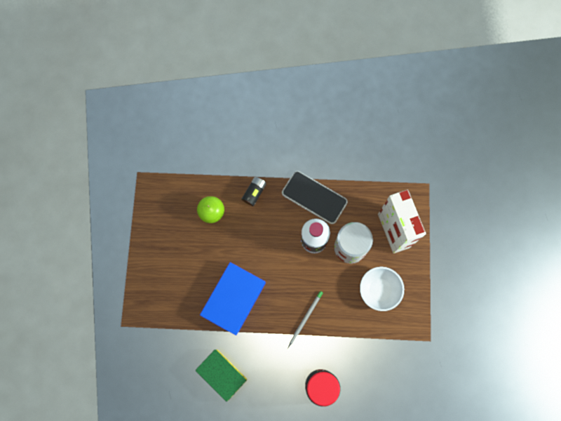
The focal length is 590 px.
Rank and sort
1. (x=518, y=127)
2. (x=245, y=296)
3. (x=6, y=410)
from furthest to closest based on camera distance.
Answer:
(x=6, y=410)
(x=518, y=127)
(x=245, y=296)

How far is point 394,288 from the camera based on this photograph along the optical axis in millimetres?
1321

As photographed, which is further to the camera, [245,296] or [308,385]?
[245,296]

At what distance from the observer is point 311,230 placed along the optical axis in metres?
1.230

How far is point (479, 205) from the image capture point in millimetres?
1369

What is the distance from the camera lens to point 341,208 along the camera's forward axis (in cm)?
136.5

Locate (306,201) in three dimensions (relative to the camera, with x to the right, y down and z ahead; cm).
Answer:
(6.1, -2.0, 137.0)

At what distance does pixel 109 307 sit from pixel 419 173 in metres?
0.779

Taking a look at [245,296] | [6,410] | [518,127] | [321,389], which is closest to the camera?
[321,389]

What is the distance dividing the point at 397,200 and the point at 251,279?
0.365 metres

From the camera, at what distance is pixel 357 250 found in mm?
1240

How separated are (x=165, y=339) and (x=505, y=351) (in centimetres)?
75.1

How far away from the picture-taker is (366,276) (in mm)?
1311

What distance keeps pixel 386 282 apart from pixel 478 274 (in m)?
0.209

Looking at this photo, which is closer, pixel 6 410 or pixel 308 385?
pixel 308 385

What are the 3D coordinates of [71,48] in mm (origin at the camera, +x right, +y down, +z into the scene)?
(-810, -628, 2287)

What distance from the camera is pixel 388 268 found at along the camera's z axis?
1.308 meters

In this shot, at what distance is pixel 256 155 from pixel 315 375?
529 millimetres

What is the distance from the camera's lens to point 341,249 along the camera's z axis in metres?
1.245

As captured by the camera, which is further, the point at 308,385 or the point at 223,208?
the point at 223,208

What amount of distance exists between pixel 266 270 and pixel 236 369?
22.7cm

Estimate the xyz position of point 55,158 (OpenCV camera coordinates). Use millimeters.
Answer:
(-834, -193, 2187)

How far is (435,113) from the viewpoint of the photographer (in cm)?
142.3
